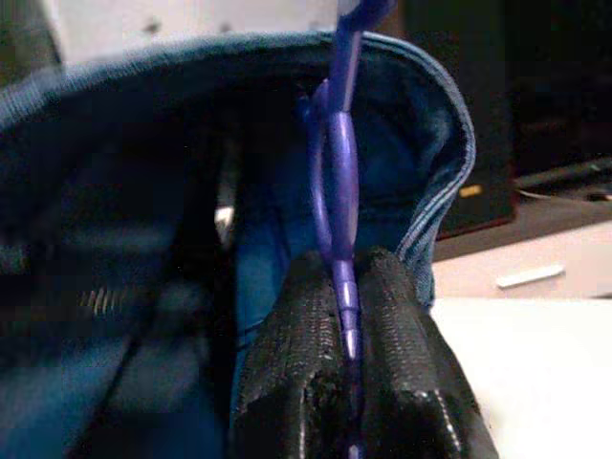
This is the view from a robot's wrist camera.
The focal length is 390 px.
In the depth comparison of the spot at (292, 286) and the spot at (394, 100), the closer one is the spot at (292, 286).
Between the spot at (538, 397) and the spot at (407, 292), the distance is 0.37 metres.
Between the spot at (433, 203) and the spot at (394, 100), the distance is 0.03 metres.
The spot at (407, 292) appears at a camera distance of 0.07 metres.
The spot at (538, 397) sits 0.35 metres from the camera.
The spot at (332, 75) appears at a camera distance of 0.08 metres.
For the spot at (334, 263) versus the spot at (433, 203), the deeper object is the spot at (433, 203).
